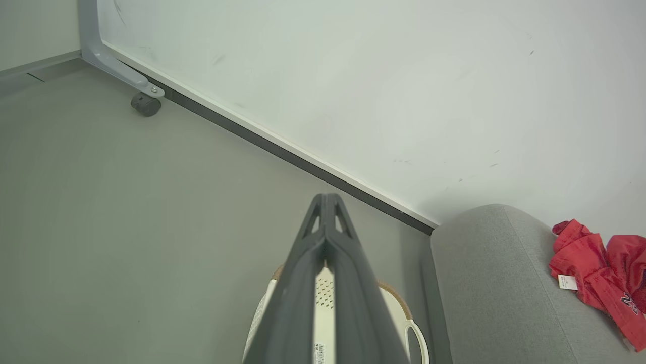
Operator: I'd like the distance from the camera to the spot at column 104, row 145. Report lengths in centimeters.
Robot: That's 52.1 cm.
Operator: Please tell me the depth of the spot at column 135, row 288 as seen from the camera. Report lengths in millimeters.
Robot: Estimated at 409 mm.
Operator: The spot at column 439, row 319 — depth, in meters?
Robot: About 0.597 m from the camera.
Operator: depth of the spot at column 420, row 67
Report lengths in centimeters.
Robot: It's about 56.5 cm away.
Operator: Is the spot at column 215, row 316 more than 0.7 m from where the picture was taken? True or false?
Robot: false
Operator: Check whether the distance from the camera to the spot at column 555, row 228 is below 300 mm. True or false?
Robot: false
